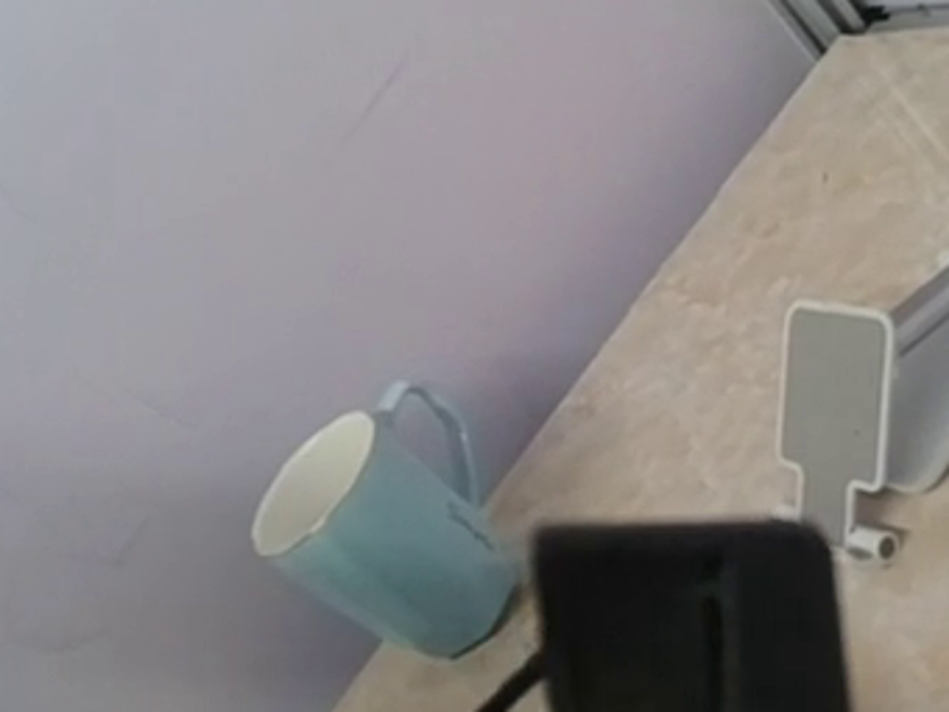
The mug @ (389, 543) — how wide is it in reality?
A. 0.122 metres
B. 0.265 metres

A.

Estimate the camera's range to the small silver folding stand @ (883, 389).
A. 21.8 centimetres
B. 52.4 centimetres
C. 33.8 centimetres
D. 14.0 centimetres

B.

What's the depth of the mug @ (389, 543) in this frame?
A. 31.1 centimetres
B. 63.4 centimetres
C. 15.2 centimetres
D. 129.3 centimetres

B.

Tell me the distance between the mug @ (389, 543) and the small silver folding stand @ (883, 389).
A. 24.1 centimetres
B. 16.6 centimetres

A.

